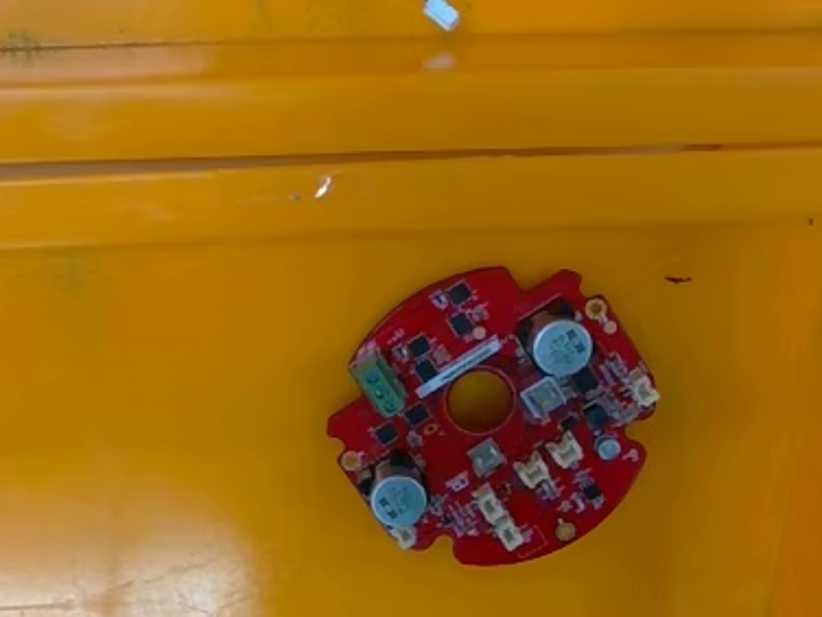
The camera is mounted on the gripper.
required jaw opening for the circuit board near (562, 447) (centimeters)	9
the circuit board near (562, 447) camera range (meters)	0.25
